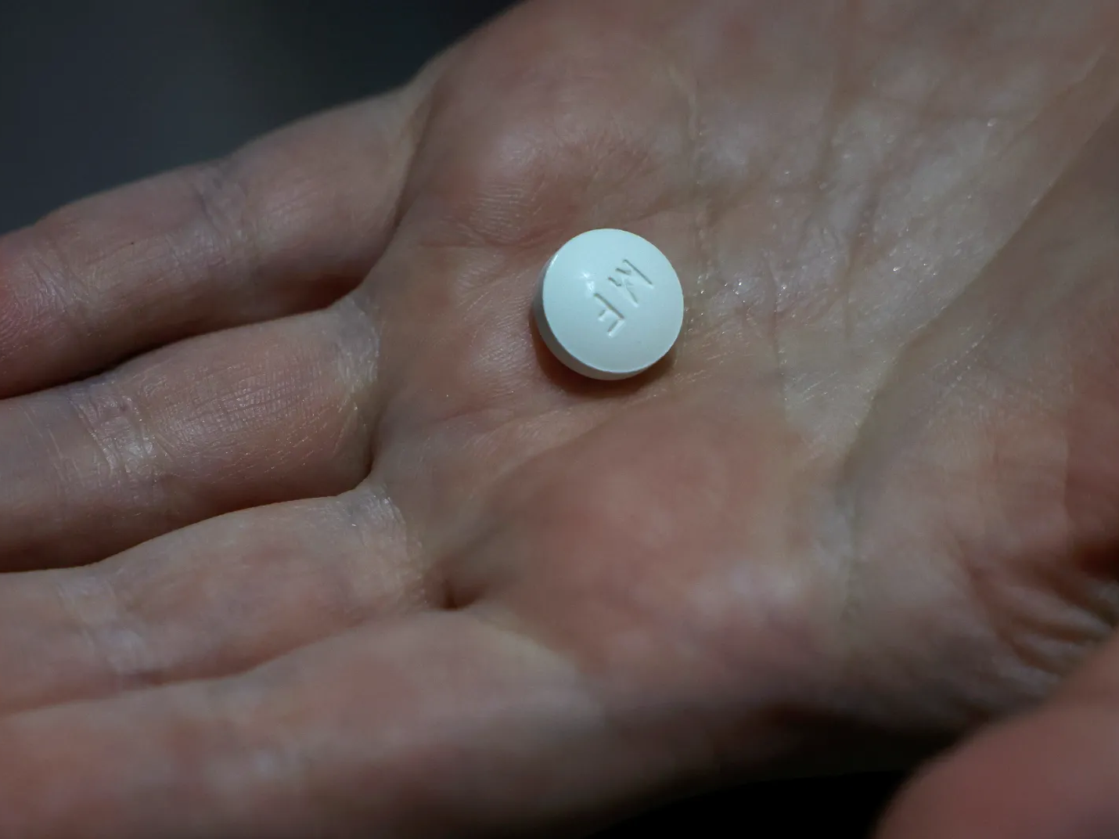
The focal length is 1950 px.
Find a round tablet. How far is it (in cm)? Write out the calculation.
Pixel: (610, 304)
Opposite edges: (586, 232), (635, 374)
Apparent span = √((635 - 586)² + (374 - 232)²) = 150 px
Physical span ≈ 1.1 cm
Depth = focal length × physical span / apparent span = 1950 × 1.1 / 150 = 14.3 cm
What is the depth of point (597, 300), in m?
0.140
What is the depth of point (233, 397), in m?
0.149
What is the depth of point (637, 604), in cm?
12.5
